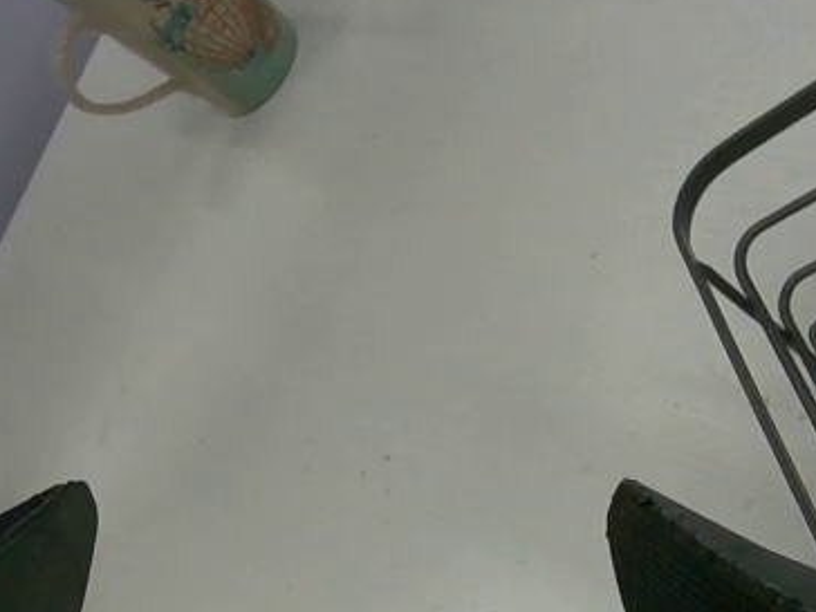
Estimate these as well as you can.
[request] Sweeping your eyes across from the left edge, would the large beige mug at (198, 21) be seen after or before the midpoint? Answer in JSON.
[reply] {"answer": "before"}
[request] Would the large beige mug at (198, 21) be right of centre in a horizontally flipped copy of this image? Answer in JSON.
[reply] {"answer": "yes"}
